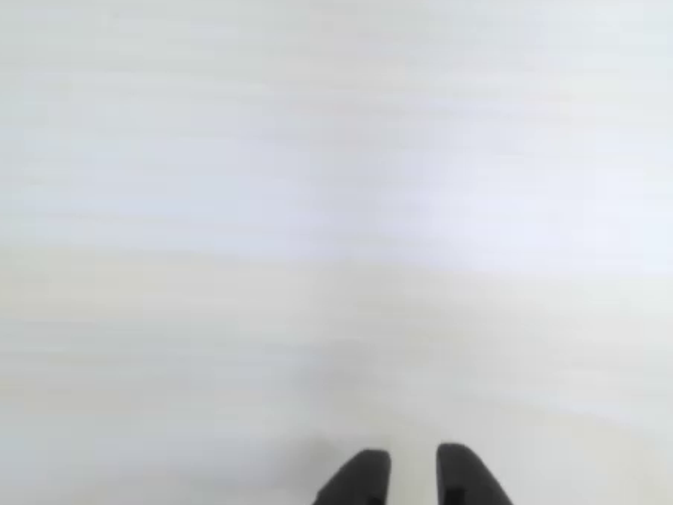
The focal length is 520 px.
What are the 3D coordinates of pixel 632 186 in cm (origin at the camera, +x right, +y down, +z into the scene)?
(8.8, -1.9, 15.6)

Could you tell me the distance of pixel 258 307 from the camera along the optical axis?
15.2 centimetres

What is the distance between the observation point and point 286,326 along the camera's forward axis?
0.15m

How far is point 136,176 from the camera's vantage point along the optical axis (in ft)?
0.52

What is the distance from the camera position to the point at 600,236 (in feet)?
0.51

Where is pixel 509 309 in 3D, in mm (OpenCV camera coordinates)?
(51, 17, 151)

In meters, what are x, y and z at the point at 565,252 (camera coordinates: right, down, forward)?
(0.068, 0.000, 0.153)

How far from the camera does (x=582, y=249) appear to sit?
0.15 metres

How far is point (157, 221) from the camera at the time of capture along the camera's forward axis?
15.7cm

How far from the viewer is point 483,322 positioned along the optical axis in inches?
5.94

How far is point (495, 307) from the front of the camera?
0.497 ft

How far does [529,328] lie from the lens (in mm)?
150
